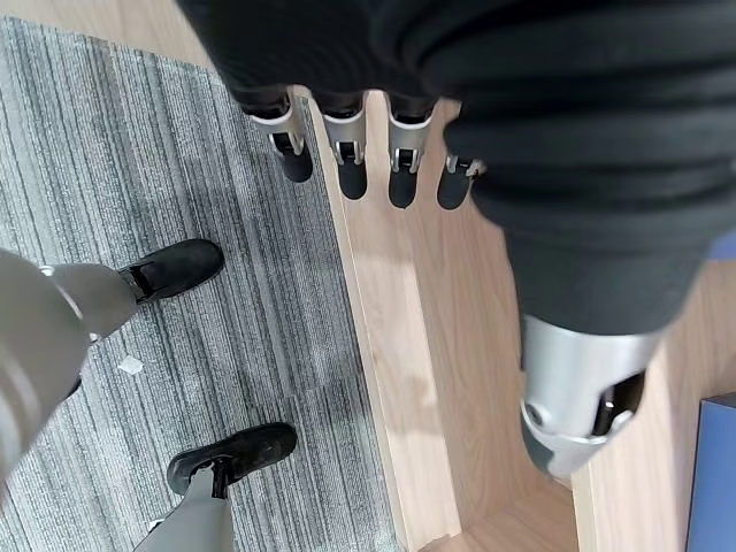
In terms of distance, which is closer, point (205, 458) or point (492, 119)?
point (492, 119)

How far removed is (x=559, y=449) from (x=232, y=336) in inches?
22.37

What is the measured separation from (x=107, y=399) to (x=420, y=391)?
48.0 centimetres

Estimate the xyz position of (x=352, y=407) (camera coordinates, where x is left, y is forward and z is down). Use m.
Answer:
(0.044, 0.661, 0.206)

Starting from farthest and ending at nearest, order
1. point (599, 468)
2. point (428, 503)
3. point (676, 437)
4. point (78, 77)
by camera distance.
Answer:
point (428, 503) → point (78, 77) → point (676, 437) → point (599, 468)

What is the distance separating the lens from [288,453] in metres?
0.611

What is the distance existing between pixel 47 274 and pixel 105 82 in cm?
39.9

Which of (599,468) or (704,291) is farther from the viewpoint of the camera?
(704,291)

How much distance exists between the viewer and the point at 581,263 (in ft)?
0.212

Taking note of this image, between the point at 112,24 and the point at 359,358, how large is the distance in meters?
0.580

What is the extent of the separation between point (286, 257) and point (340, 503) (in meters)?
0.455

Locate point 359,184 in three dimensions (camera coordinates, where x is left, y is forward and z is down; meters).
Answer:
(0.009, 0.188, -0.058)

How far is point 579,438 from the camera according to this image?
0.279 feet

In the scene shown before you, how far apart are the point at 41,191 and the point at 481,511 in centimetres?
87.0

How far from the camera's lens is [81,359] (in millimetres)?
267

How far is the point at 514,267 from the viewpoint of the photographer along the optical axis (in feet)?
0.256

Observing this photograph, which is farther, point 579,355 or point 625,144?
point 579,355

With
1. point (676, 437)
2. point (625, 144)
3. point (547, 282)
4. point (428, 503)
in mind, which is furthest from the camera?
point (428, 503)

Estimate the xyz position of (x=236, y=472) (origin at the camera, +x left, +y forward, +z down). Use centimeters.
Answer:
(21.9, 56.6, 27.6)

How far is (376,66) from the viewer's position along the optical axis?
7.2 centimetres

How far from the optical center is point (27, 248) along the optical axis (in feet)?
1.606

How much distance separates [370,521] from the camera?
68.3cm

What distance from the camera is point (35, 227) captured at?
492 mm
